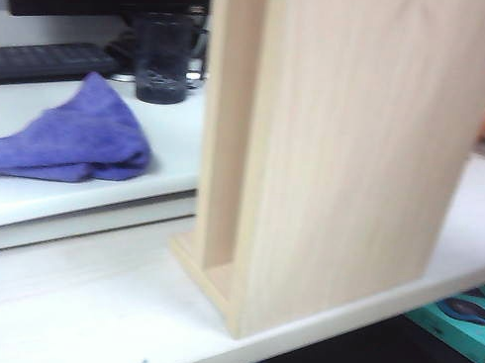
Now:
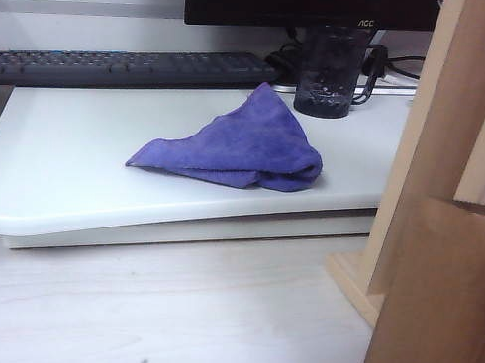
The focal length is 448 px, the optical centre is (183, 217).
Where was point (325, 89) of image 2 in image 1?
[159, 76]
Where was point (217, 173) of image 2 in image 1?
[45, 169]
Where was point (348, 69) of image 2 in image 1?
[178, 55]
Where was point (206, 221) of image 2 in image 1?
[41, 220]
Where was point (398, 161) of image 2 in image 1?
[206, 141]
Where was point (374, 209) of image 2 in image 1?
hidden
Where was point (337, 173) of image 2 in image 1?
[170, 157]
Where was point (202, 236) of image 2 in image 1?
[41, 237]
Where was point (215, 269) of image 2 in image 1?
[57, 269]
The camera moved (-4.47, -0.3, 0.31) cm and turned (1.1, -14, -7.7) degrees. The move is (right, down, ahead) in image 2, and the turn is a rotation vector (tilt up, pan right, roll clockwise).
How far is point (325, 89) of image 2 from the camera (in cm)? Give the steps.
Match in image 1: (159, 76)
Lens distortion: small
With the camera's turn undone = (159, 76) rotated by (-1.1, 14, 7.7) degrees = (288, 88)
Shift in x = 288 − 325 = -37 px
Pixels from centre = 288 − 183 = 105 px
Depth = (focal length × move right − pixels from centre × move ahead) / shift = (448 × (-4.47) − 105 × 0.31) / (-37) = (-2002.56 − 32.55) / (-37) = -2035.11 / (-37) = 55.0 cm
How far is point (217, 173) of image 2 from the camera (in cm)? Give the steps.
Match in image 1: (45, 169)
Lens distortion: small
With the camera's turn undone = (45, 169) rotated by (-1.1, 14, 7.7) degrees = (165, 169)
Shift in x = 165 − 217 = -52 px
Pixels from centre = 165 − 183 = -18 px
Depth = (focal length × move right − pixels from centre × move ahead) / shift = (448 × (-4.47) − (-18) × 0.31) / (-52) = (-2002.56 − (-5.58)) / (-52) = -1996.98 / (-52) = 38.4 cm
